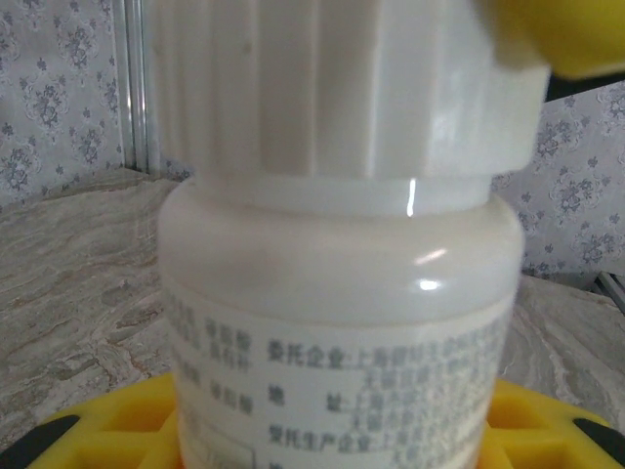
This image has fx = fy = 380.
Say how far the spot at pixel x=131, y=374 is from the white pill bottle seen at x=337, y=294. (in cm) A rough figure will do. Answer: 28cm
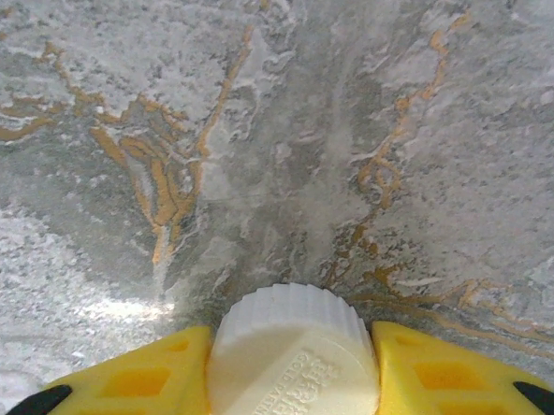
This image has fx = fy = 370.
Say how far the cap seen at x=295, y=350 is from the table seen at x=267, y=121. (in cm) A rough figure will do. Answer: 5cm
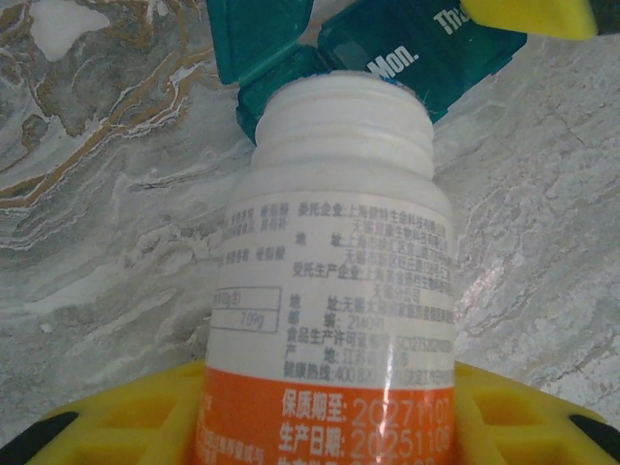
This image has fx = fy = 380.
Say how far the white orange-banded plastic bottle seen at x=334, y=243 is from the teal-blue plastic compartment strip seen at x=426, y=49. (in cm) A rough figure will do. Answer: 8cm
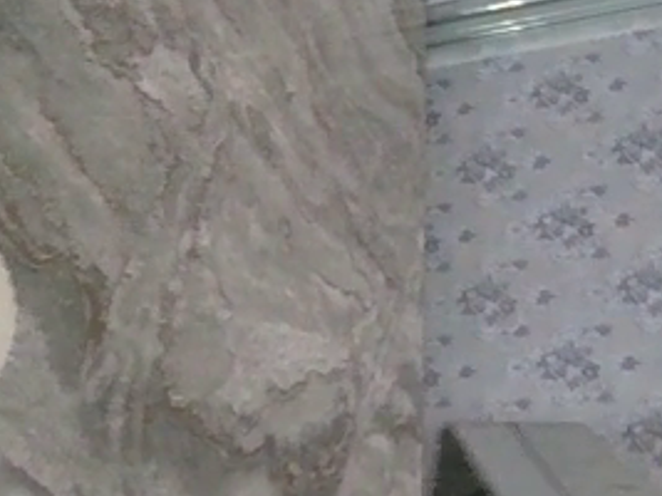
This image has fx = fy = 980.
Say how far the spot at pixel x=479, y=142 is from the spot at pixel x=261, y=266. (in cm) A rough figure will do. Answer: 39cm
